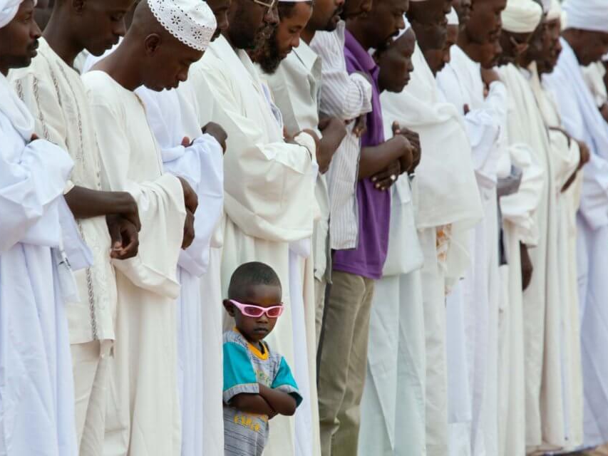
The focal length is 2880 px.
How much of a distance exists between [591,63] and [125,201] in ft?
37.6

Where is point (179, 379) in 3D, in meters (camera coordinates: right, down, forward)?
(-0.41, 0.50, 9.55)

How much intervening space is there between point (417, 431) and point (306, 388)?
2.53 m

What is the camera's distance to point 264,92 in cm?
1102

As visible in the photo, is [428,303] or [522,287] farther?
[522,287]

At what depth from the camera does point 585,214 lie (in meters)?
18.5

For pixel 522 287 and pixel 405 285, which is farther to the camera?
pixel 522 287

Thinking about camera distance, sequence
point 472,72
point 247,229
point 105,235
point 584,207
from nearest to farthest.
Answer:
point 105,235, point 247,229, point 472,72, point 584,207

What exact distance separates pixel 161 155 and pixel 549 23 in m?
8.43

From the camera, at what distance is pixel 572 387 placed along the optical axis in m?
17.9

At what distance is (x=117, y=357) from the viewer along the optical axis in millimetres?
8913

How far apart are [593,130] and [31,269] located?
11.2 metres

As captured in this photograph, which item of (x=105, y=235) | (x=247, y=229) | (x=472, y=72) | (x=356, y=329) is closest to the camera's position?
(x=105, y=235)

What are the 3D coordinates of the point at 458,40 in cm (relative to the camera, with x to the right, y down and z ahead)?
(85, -103, 1593)

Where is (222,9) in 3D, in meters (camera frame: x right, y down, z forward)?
(-0.29, -0.77, 10.13)

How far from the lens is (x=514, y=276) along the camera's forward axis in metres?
16.4

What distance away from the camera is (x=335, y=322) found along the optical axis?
40.6 ft

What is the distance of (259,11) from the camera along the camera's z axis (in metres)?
10.7

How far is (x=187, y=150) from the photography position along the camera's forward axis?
9607 millimetres

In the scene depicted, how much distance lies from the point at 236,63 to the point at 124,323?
1921 millimetres

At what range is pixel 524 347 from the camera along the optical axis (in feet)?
56.4

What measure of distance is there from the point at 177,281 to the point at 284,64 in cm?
239

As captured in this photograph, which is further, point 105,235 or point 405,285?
point 405,285
